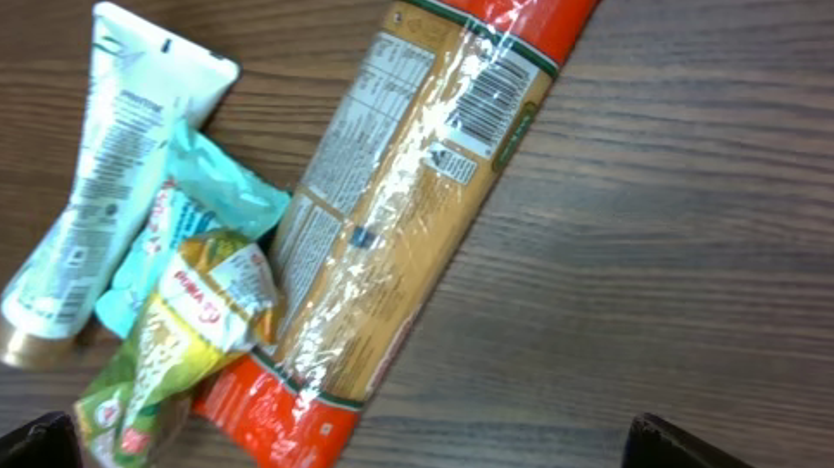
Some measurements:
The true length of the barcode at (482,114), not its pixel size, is 4.1 centimeters.
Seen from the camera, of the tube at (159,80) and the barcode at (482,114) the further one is the tube.
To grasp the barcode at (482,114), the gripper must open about 2.3 centimeters.
